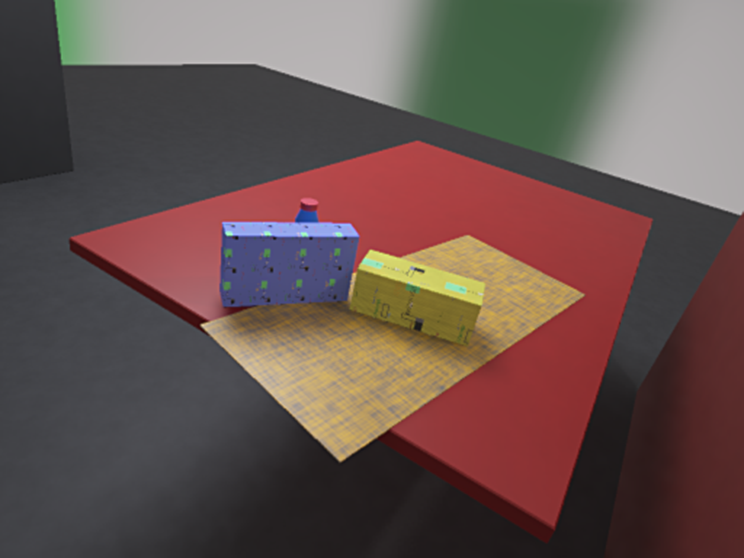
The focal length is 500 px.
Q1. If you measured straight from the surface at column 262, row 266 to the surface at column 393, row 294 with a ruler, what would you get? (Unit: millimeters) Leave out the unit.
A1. 205

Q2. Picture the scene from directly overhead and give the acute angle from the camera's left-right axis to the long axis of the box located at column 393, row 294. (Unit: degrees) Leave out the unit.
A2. 16

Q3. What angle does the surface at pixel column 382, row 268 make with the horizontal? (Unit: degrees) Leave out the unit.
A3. 2

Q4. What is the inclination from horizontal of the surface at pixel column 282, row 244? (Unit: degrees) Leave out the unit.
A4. 90

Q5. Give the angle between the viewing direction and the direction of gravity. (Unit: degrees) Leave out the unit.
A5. 61

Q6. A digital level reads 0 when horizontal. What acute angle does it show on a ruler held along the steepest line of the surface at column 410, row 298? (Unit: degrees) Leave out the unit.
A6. 90

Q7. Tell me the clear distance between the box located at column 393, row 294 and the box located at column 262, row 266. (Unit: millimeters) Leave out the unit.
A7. 11

